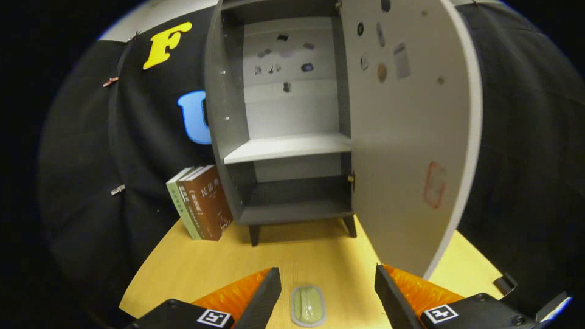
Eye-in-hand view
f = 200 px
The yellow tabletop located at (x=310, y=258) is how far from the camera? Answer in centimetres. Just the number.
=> 51.7
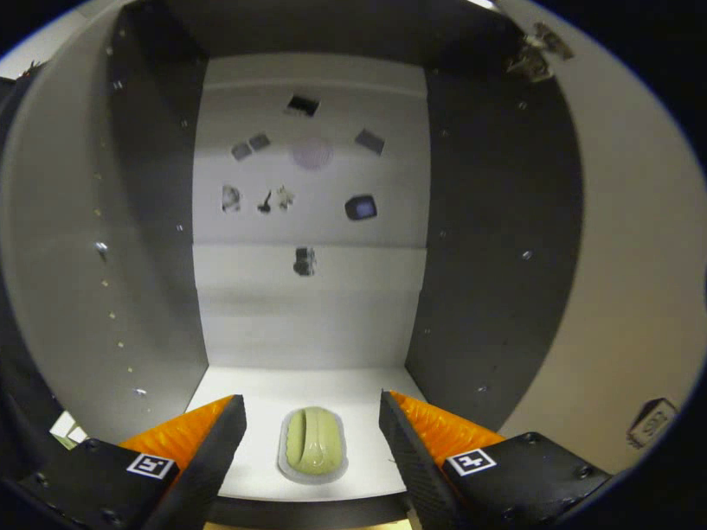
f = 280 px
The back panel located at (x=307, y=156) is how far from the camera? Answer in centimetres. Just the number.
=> 35.8
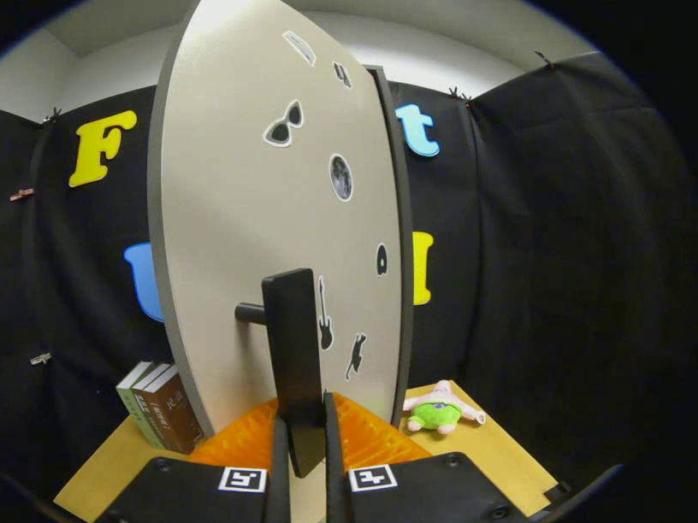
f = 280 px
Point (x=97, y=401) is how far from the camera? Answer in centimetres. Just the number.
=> 60.0
